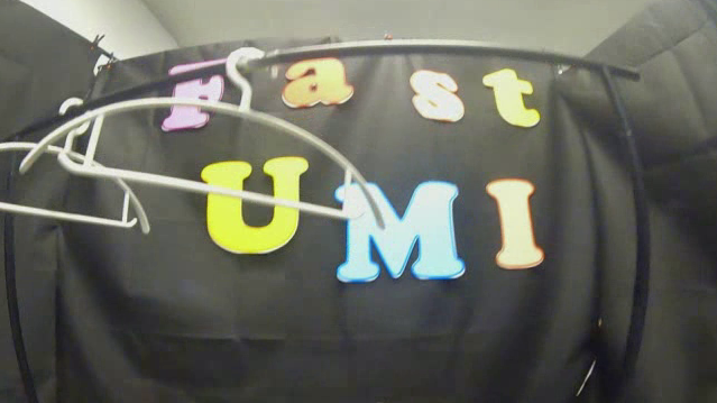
So how far away from us is the dark rail at (442, 47) in this picture (centimeters)? A rough figure will do. Just the number.
=> 33
How far into the scene is point (106, 147), counting from the camera (centimeters)? A rough figure will do. Just the number.
=> 96
Between point (428, 0) and point (460, 144), which is at greater depth?
=> point (428, 0)
what is distance of point (167, 12) to the camera
I need it in centimeters. A rough figure will do. Just the number.
=> 220
How far apart, point to point, are the dark rail at (442, 47) and point (484, 37) (centimeters)? A rough figure will do. Just the number.
=> 286
Determine the distance from point (414, 149) to point (106, 147). I need it in centimeters. A rough figure will do. Just the number.
=> 98
